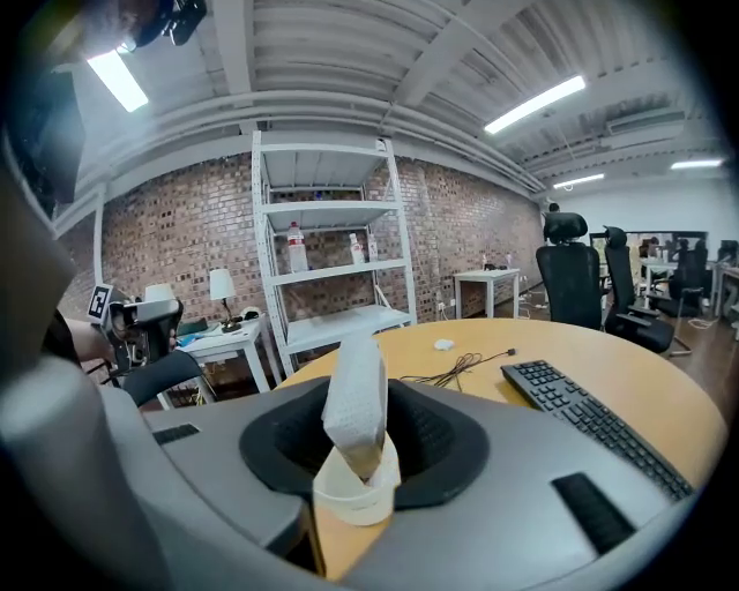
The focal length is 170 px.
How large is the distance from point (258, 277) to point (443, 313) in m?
2.133

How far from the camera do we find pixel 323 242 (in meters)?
1.562

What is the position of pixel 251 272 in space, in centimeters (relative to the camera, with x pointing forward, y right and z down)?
(137.7, -103.8, -18.2)

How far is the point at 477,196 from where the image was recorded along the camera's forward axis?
2276 mm

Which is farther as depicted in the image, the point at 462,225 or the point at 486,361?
the point at 462,225

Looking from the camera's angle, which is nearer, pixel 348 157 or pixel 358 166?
pixel 348 157

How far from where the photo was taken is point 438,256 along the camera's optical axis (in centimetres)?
206.4

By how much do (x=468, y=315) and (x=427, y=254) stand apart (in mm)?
1144

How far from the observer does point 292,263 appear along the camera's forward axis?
1006 mm

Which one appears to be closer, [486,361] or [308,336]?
[486,361]

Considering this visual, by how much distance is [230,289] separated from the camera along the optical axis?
34.29 inches

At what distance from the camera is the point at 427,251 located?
1.997 m

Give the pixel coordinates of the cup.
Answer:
(358, 494)

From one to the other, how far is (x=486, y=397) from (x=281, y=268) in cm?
160.4

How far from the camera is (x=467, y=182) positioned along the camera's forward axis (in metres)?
2.183

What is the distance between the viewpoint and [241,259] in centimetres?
133.5

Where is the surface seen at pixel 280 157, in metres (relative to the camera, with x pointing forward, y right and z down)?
(0.885, -0.567, -0.876)

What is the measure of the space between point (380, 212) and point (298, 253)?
2.200ft
